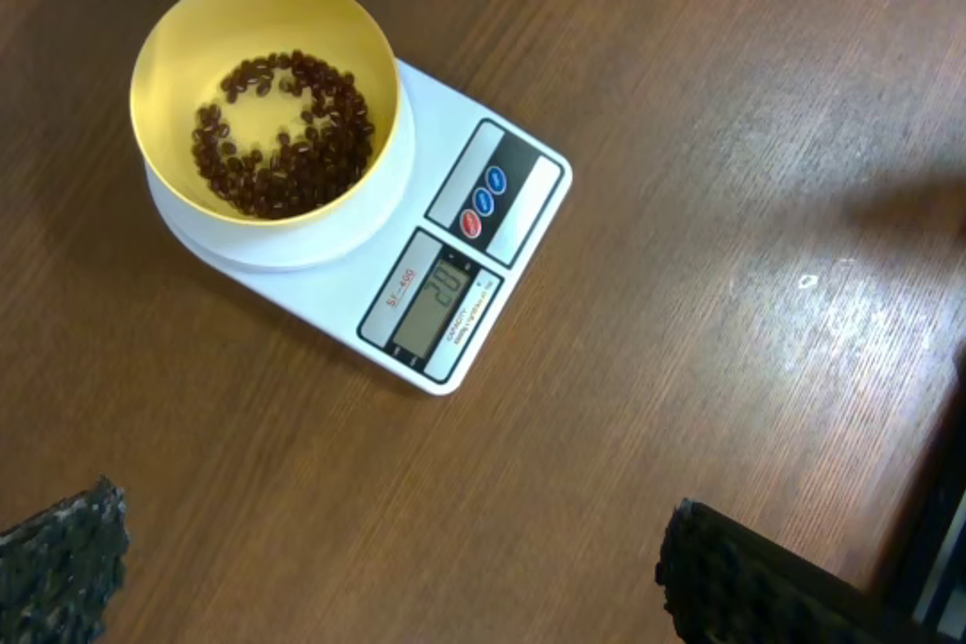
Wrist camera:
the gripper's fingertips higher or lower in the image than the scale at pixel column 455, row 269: lower
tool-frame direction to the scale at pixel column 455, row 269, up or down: down
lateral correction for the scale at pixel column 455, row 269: right
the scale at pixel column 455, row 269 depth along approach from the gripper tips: 23 centimetres
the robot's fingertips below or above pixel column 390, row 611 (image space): above
